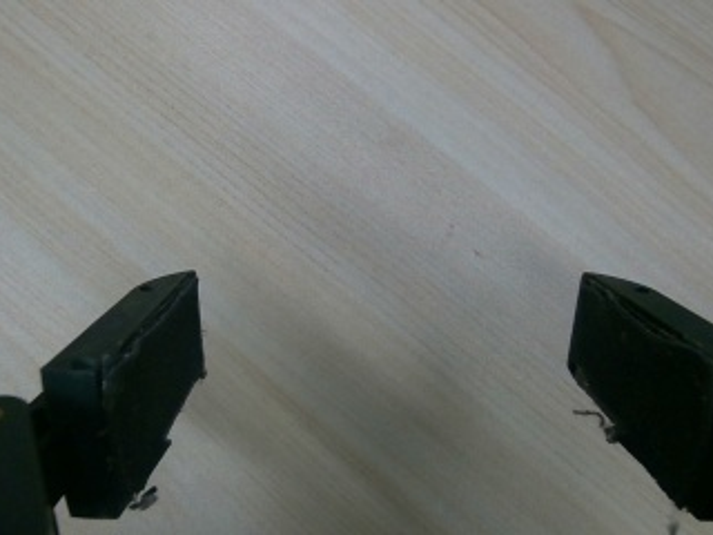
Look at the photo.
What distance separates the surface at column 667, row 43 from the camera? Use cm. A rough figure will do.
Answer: 16 cm
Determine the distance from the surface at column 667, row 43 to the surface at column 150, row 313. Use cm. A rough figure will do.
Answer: 17 cm
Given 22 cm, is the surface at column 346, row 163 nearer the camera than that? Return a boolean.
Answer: True
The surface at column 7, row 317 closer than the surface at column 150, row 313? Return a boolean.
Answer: False
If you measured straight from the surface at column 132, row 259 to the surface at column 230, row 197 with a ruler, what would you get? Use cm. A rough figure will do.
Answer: 3 cm
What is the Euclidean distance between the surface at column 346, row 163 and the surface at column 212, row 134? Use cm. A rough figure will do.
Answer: 4 cm
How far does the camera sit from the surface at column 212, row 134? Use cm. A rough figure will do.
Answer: 14 cm
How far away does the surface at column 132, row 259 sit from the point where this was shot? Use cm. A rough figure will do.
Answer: 13 cm
